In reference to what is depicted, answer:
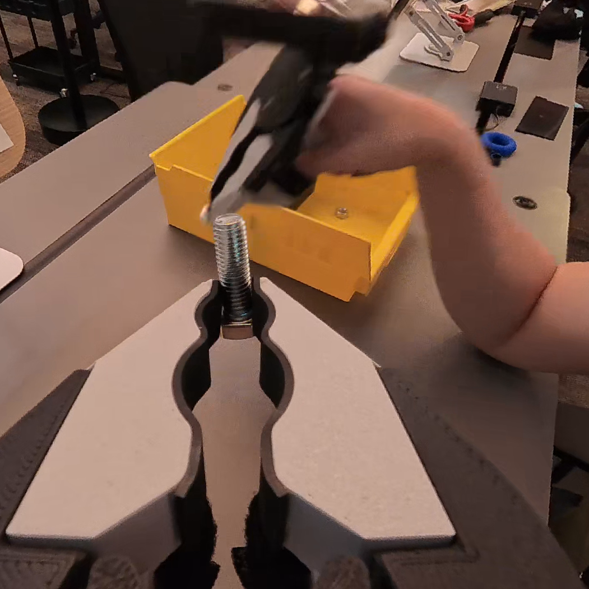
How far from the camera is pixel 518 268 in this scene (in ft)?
1.42

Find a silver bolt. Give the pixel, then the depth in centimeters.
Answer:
(231, 257), 13.1 centimeters

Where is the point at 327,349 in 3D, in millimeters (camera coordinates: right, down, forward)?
(6, 13, 102)

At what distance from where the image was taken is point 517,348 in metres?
0.47

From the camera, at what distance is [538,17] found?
142.9 cm

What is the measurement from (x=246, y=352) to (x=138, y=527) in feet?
1.36

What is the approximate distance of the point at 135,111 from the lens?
820mm

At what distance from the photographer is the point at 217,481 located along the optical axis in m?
0.37

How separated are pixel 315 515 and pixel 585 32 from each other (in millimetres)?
2429

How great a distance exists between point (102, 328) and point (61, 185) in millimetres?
290

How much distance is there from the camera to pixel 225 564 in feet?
1.08

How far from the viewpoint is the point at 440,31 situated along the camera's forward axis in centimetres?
129.9

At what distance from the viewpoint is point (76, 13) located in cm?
226.2

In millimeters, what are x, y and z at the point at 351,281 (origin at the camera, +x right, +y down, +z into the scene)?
(59, -11, 522)
